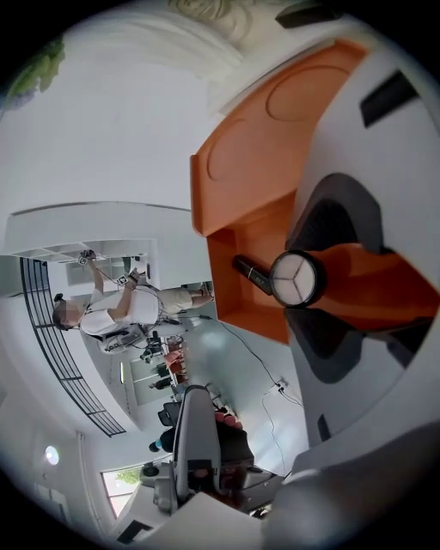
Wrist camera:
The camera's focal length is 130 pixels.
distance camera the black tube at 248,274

166 millimetres

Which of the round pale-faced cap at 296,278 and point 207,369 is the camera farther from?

Point 207,369

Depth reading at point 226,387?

1728 millimetres

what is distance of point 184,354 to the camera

3109 millimetres

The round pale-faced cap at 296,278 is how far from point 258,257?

81 millimetres

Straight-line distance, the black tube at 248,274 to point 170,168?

593 millimetres

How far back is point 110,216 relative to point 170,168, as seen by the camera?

181 millimetres

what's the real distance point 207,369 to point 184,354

1242 millimetres

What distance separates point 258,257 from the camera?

170 millimetres

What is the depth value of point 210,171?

136 millimetres

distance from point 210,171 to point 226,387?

2461 millimetres

